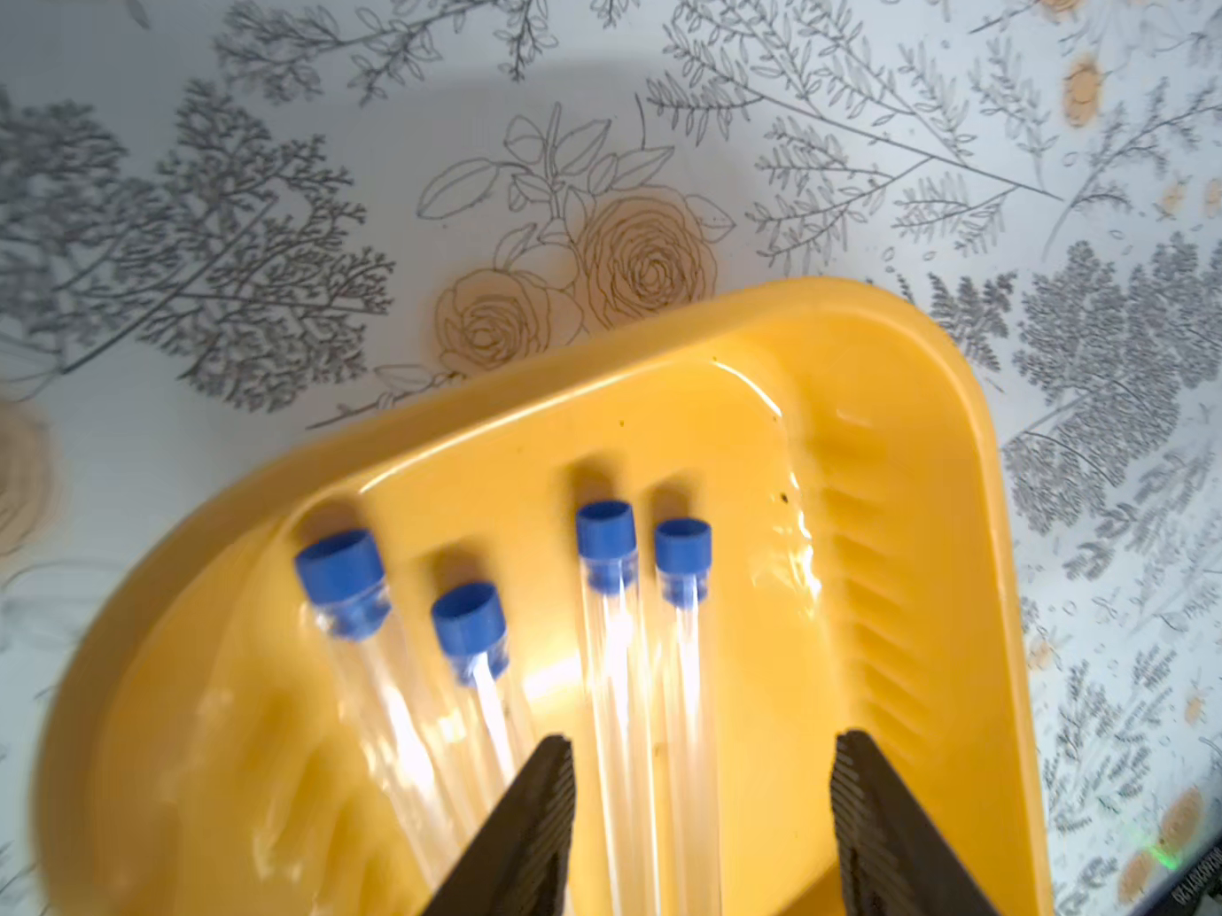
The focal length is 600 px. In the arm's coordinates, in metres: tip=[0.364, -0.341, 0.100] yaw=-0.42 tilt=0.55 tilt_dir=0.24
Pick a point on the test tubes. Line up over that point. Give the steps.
Test tubes: at (606, 629)
Going straight down, the gripper lands at: (580, 585)
Gap right in the picture ≈ 0.007 m
Gap up in the picture ≈ -0.014 m
Picture right, in the arm's axes = (cos(yaw), sin(yaw)) = (cos(-0.42), sin(-0.42)) = (0.913, -0.408)
Picture up, in the arm's axes = (-sin(yaw), cos(yaw)) = (0.408, 0.913)
Move = gap right * picture right + gap up * picture up = 0.007 * (0.913, -0.408) + (-0.014) * (0.408, 0.913) = (0.001, -0.016) m
New position = tip + move = (0.364, -0.341) + (0.001, -0.016) = (0.365, -0.357) m
Distance to move = sqrt(0.001^2 + (-0.016)^2) = 0.016 m
Lined up before the move (within 0.02 m)? 0.016 < 0.02, so yes
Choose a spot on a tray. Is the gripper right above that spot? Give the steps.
Tray: at (878, 555)
Going straight down, the gripper lands at: (580, 585)
Gap right in the picture ≈ 0.078 m
Gap up in the picture ≈ 0.003 m
Picture right, in the arm's axes = (cos(yaw), sin(yaw)) = (cos(-0.42), sin(-0.42)) = (0.913, -0.408)
Picture up, in the arm's axes = (-sin(yaw), cos(yaw)) = (0.408, 0.913)
Move = gap right * picture right + gap up * picture up = 0.078 * (0.913, -0.408) + 0.003 * (0.408, 0.913) = (0.072, -0.029) m
New position = tip + move = (0.364, -0.341) + (0.072, -0.029) = (0.436, -0.370) m
Distance to move = sqrt(0.072^2 + (-0.029)^2) = 0.078 m
Lined up (within 0.02 m)? 0.078 >= 0.02, so no
